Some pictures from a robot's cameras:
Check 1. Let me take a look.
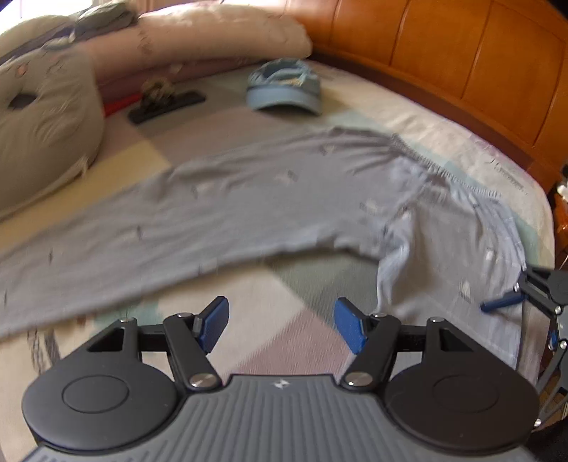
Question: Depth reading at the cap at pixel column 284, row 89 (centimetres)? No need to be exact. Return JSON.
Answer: {"result_cm": 46}

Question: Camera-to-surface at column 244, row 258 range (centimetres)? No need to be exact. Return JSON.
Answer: {"result_cm": 24}

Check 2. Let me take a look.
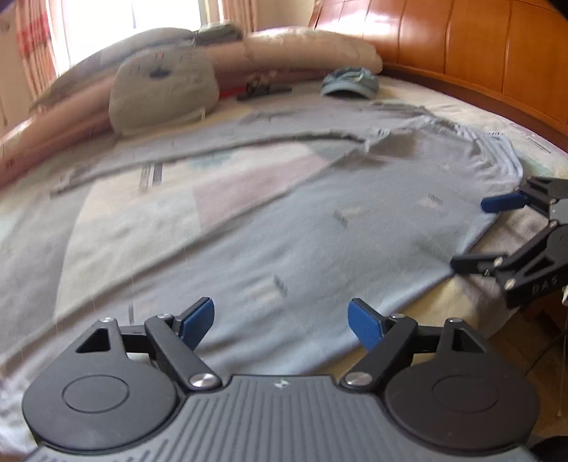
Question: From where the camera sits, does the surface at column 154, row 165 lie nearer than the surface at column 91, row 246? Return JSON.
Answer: {"result": false}

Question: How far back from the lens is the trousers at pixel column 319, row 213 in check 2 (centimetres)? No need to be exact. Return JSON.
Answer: {"result_cm": 24}

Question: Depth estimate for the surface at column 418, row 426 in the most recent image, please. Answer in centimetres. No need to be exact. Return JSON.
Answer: {"result_cm": 4}

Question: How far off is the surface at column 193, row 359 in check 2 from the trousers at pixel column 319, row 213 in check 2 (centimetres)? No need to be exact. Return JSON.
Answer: {"result_cm": 19}

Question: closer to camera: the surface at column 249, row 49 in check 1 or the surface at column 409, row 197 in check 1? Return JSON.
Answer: {"result": "surface at column 409, row 197 in check 1"}

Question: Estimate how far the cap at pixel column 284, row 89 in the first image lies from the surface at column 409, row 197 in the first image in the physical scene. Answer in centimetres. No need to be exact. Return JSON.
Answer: {"result_cm": 32}

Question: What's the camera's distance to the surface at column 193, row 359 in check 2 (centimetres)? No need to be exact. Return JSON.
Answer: {"result_cm": 7}

